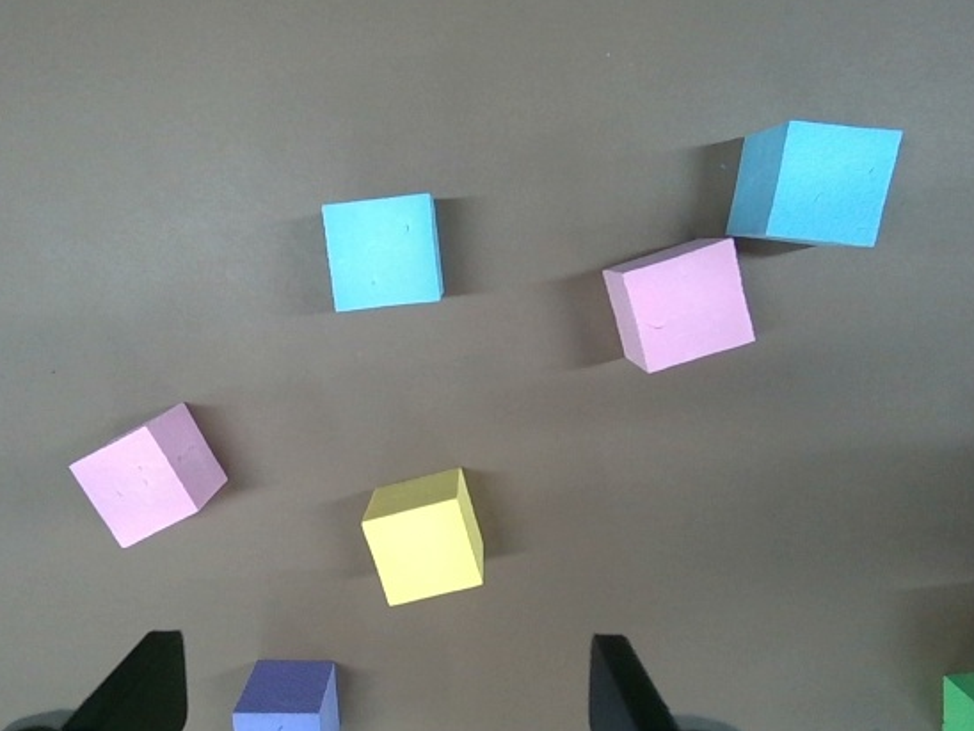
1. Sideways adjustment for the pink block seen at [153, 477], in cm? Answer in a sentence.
The left/right gap between the gripper fingers and the pink block seen at [153, 477] measures 16.3 cm to the left.
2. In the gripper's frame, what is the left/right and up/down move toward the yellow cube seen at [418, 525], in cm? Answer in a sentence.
The alignment correction needed for the yellow cube seen at [418, 525] in the gripper's frame is 0.3 cm to the right and 2.9 cm down.
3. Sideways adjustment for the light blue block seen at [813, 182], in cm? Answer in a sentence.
The left/right gap between the gripper fingers and the light blue block seen at [813, 182] measures 21.4 cm to the right.
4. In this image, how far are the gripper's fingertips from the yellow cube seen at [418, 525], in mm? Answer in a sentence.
Right now, the yellow cube seen at [418, 525] is 260 mm from the gripper tips.
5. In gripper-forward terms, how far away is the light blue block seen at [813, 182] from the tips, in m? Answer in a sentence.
Looking down the gripper's axis, the fingertips are behind the light blue block seen at [813, 182] by 0.215 m.
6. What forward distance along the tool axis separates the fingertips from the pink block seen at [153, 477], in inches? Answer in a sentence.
The forward offset of the pink block seen at [153, 477] from the gripper's fingertips along the approach axis is 10.4 in.
